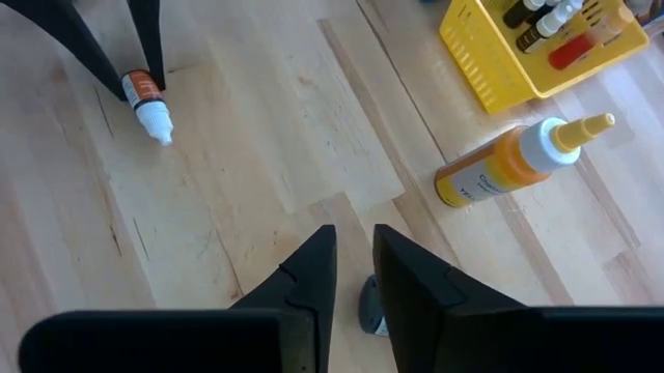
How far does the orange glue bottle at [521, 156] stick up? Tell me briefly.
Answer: Its top is 4.4 inches up.
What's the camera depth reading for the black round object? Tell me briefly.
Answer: Roughly 7.8 inches.
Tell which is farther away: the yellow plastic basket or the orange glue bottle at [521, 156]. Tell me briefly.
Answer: Looks like the yellow plastic basket.
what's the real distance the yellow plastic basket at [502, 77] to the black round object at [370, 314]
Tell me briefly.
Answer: About 7.8 inches, straight-line.
